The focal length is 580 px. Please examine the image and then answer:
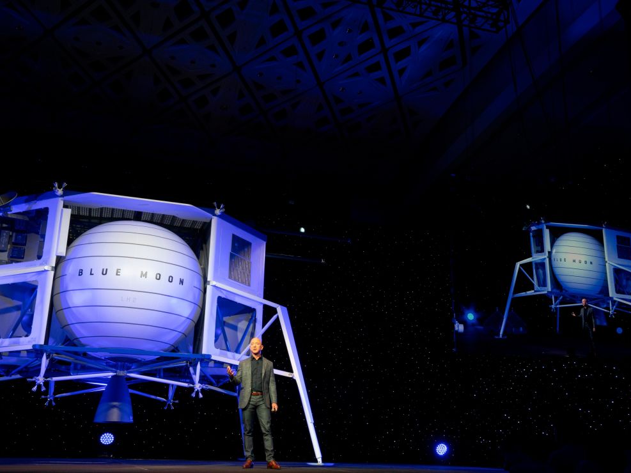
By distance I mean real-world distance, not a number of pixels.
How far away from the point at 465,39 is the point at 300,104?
3.28 m

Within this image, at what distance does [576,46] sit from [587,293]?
3.68m

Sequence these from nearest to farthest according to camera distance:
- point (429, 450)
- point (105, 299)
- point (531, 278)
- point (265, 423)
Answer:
point (105, 299) → point (265, 423) → point (531, 278) → point (429, 450)

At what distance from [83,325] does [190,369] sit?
1.50 metres

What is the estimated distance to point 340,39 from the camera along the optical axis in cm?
975

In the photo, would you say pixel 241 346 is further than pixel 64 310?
Yes

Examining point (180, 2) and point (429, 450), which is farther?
point (429, 450)

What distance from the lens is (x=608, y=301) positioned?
8.99 meters

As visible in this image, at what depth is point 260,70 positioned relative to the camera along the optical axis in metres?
10.4

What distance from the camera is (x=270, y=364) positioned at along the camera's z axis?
25.3 feet

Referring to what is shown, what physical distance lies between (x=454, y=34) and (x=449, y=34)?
0.08 meters

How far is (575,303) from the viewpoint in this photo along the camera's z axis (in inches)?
411

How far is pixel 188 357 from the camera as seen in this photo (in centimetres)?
677

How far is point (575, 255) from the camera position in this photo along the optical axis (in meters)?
8.86

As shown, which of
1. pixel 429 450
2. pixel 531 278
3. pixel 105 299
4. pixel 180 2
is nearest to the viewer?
pixel 105 299

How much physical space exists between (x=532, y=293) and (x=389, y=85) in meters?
4.50

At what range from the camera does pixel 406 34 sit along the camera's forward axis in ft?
31.6

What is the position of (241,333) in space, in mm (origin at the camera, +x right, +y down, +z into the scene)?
(-1051, 1393, 8231)

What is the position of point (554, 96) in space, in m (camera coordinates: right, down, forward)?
(3.98, -2.34, 9.61)

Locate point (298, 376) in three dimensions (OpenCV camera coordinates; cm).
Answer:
(-25, 202, 830)

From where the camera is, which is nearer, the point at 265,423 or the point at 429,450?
the point at 265,423

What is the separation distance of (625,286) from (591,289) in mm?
651

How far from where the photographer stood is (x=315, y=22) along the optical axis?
9.38 meters
